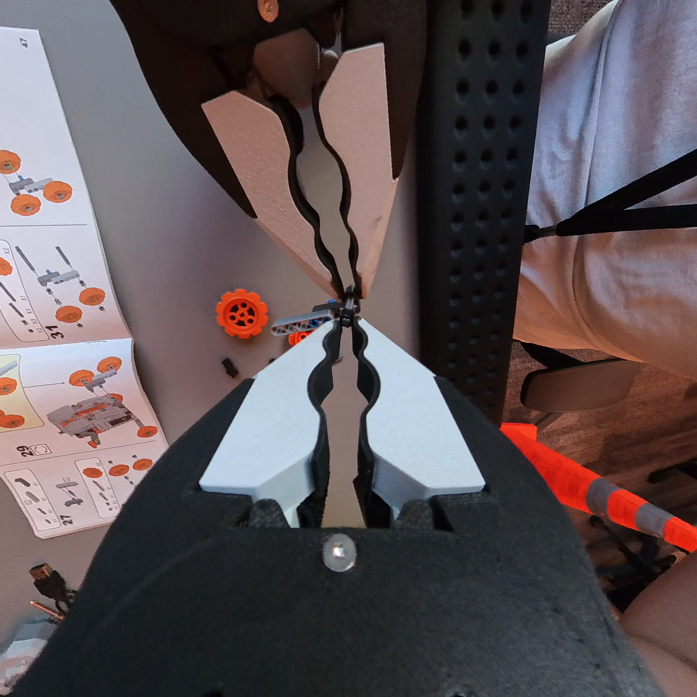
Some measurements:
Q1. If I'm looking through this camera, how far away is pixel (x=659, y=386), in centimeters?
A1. 155.4 cm.

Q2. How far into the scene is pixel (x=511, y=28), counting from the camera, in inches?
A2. 8.0 in.

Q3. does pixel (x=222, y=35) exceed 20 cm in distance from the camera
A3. No.

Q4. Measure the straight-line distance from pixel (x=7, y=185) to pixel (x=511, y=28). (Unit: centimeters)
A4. 35.1 cm.

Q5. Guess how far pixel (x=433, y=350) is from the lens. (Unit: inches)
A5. 11.2 in.

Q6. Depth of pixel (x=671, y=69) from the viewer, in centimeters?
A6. 19.9 cm.

